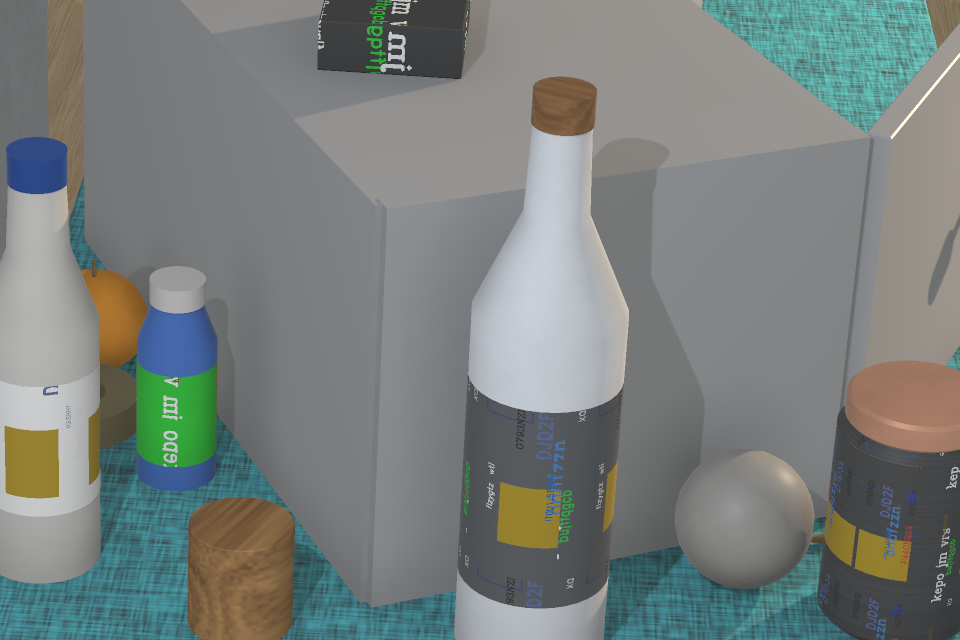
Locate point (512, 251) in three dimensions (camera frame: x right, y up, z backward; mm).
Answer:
(15, 32, -1538)

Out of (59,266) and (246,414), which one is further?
(246,414)

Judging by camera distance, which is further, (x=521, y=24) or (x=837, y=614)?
(x=521, y=24)

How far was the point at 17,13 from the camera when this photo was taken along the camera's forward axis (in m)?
3.328

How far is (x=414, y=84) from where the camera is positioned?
1.697m

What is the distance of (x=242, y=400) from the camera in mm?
1791

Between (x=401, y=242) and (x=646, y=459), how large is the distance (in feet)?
0.684

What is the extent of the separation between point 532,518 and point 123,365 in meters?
0.392

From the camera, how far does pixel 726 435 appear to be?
1713mm

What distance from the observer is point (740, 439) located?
1.718 metres

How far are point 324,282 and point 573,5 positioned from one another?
0.260 metres

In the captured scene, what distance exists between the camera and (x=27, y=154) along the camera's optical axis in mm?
1584

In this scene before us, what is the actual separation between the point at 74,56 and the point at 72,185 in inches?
17.01

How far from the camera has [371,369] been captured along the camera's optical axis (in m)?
1.606

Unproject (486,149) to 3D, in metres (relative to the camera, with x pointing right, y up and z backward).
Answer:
(0.003, 0.085, -1.629)

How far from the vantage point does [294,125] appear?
1.650 m
